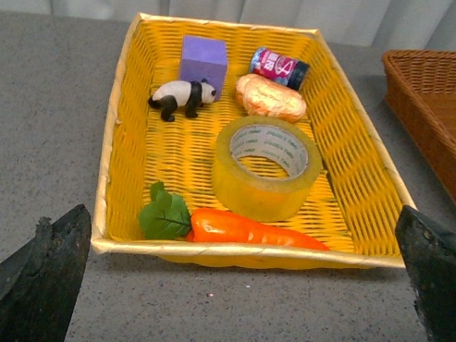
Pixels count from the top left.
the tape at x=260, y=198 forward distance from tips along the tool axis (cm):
21
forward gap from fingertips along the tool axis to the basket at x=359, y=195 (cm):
24
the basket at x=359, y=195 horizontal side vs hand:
right
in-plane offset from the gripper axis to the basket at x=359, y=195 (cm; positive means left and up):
-16, -18
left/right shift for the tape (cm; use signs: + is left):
-4
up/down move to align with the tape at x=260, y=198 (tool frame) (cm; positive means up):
-15
